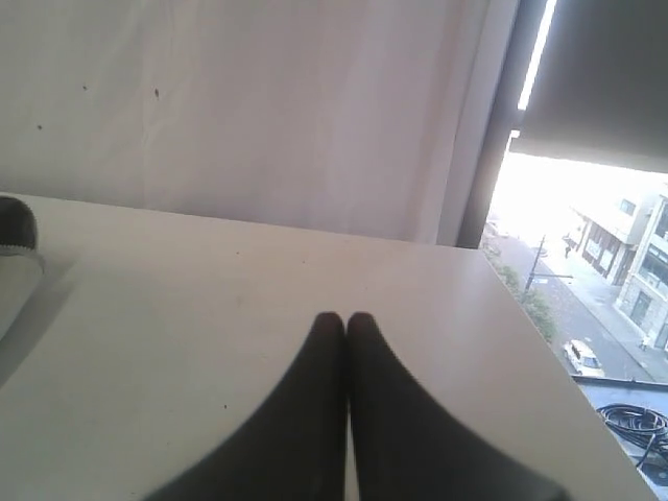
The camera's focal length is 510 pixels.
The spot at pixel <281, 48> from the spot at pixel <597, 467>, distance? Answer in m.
Roughly 0.574 m.
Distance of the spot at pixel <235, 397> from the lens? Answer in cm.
Roughly 41.1 cm.
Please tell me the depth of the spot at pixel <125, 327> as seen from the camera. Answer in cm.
Roughly 47.4 cm.
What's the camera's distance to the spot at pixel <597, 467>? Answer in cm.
Roughly 39.9 cm.
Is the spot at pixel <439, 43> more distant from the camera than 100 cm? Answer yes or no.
No.
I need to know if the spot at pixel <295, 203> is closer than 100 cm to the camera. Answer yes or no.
Yes.
